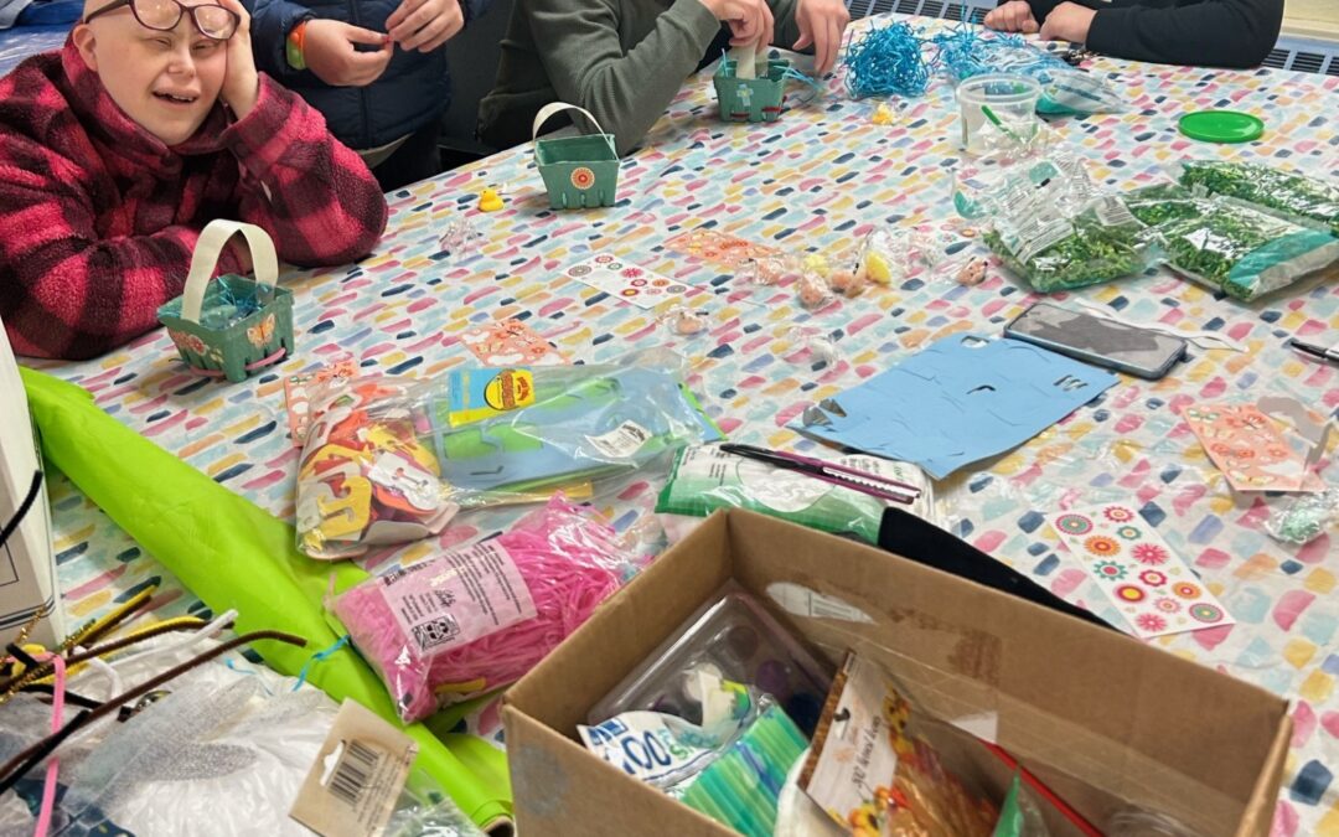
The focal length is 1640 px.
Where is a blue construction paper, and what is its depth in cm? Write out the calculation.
Location: (956, 402)
Edge pixels: (792, 429), (1115, 375)
Size in pixels = sqrt((1115 - 792)**2 + (429 - 375)**2) = 327 px
Actual size ~ 25.0 cm
Depth = focal length * actual size / size in pixels = 1640 * 25.0 / 327 = 125.4 cm
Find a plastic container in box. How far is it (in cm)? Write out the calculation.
Location: (729, 656)
Edge pixels: (592, 707), (827, 665)
Size in pixels = sqrt((827 - 592)**2 + (707 - 665)**2) = 239 px
Actual size ~ 12.8 cm
Depth = focal length * actual size / size in pixels = 1640 * 12.8 / 239 = 87.8 cm
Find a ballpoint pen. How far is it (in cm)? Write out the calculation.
Location: (831, 473)
Edge pixels: (720, 447), (919, 495)
Size in pixels = sqrt((919 - 720)**2 + (495 - 447)**2) = 205 px
Actual size ~ 13.9 cm
Depth = focal length * actual size / size in pixels = 1640 * 13.9 / 205 = 111.2 cm
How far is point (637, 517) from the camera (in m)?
1.16
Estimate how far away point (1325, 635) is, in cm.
102.9
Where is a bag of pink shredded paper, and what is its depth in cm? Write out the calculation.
Location: (482, 608)
Edge pixels: (370, 662), (619, 544)
Size in pixels = sqrt((619 - 370)**2 + (662 - 544)**2) = 276 px
Actual size ~ 17.1 cm
Depth = focal length * actual size / size in pixels = 1640 * 17.1 / 276 = 101.6 cm
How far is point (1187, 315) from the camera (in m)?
1.38
